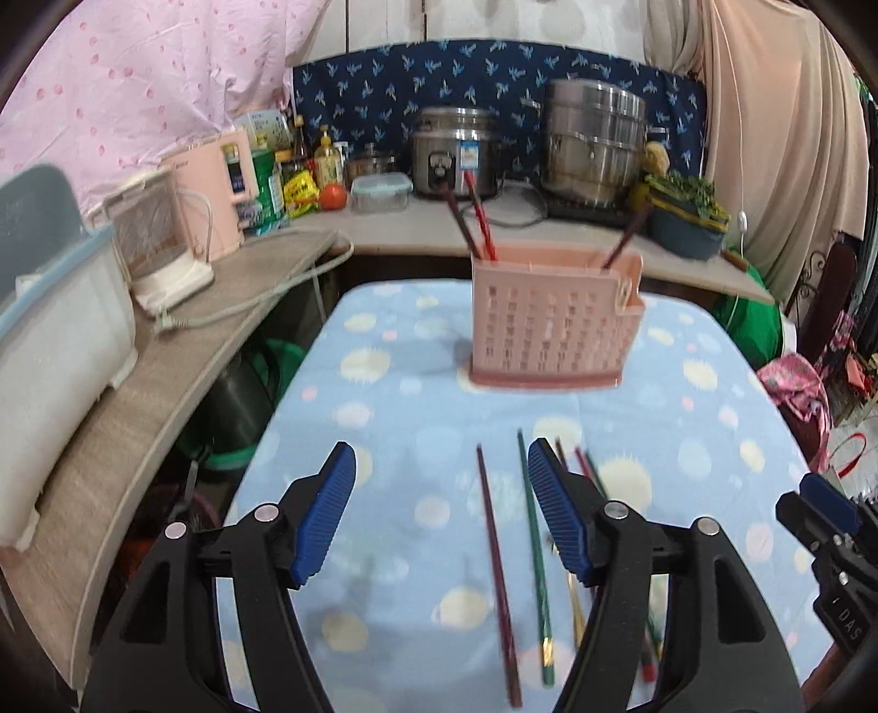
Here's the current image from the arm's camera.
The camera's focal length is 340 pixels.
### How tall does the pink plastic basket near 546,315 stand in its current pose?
I'd say 144 mm.

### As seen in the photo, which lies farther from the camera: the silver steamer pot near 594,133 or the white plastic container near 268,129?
That would be the white plastic container.

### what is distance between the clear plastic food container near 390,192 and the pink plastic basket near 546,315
It's about 599 mm.

